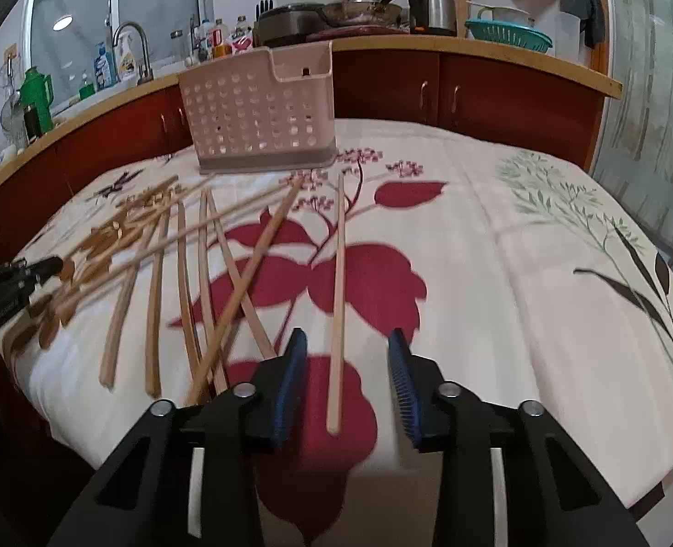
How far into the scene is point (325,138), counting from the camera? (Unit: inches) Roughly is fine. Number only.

11

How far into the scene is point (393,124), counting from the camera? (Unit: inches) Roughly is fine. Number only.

20

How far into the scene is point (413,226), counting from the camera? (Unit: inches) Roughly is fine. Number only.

8

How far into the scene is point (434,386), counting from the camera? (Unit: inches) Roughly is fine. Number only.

3

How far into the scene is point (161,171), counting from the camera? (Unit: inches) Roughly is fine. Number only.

15

